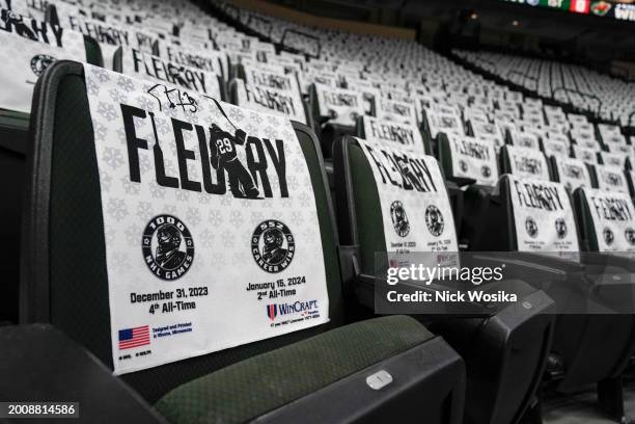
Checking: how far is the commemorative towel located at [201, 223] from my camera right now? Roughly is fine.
Around 89 cm
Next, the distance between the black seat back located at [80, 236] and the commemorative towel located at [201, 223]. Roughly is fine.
Around 19 cm
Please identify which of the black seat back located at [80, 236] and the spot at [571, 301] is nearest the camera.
The black seat back located at [80, 236]
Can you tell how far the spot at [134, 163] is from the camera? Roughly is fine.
Around 83 cm
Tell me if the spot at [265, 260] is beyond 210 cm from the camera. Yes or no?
No
